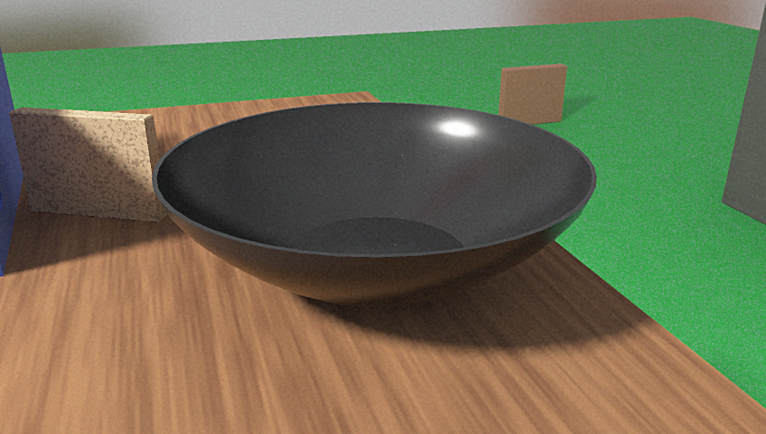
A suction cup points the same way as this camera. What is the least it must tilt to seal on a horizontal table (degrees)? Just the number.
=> 66
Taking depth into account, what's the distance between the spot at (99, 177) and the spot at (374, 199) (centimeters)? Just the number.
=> 15.6
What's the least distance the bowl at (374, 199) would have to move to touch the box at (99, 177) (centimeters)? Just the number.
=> 3.4
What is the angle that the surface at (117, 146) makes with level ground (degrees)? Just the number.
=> 90
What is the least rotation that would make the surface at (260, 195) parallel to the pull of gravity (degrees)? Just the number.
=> 50
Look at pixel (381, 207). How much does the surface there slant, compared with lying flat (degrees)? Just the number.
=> 34
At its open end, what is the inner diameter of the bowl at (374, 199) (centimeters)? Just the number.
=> 19.7
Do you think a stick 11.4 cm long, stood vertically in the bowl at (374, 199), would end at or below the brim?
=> No
